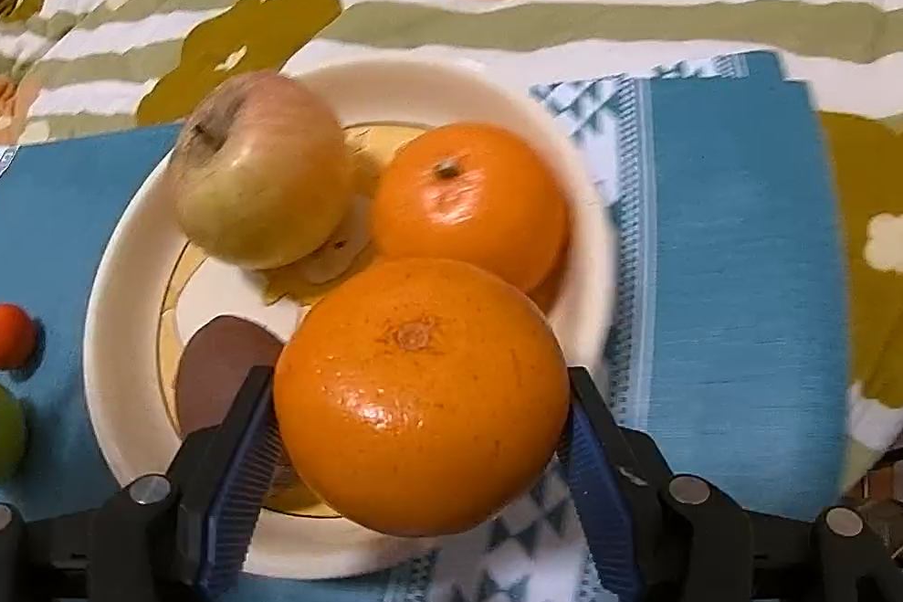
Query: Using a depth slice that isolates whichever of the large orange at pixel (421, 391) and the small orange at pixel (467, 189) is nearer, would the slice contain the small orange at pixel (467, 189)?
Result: no
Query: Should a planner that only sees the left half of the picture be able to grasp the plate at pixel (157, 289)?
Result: yes
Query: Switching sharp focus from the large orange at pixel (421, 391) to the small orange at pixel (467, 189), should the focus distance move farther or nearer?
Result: farther
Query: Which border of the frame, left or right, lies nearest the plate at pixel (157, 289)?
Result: left
